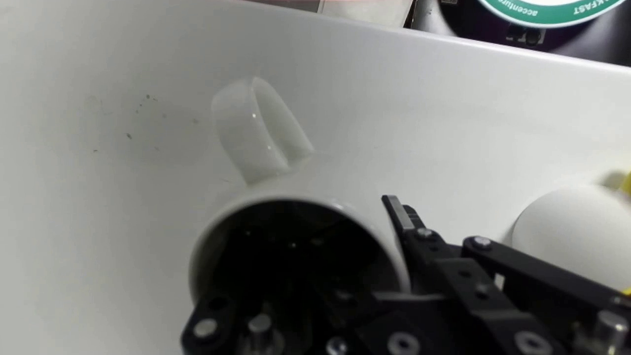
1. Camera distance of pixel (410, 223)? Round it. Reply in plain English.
Pixel (410, 223) is at a depth of 14cm.
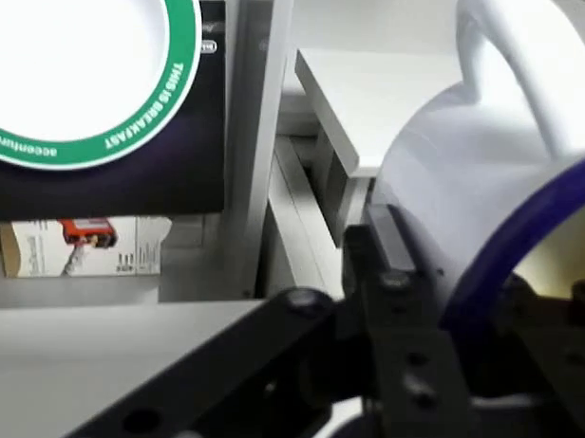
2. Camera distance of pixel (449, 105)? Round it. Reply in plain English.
Pixel (449, 105) is at a depth of 16cm.
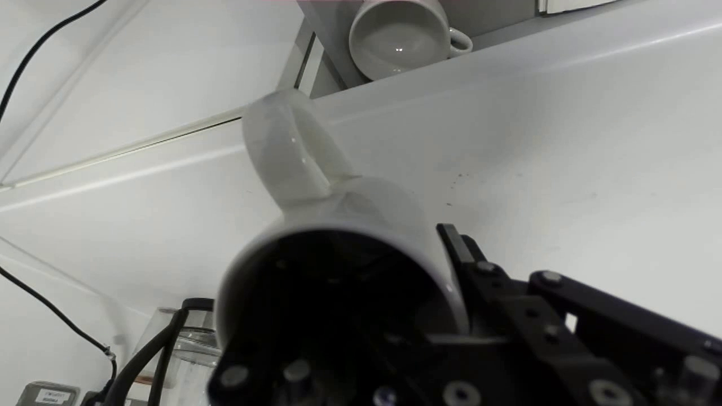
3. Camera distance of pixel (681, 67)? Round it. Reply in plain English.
Pixel (681, 67) is at a depth of 20cm.
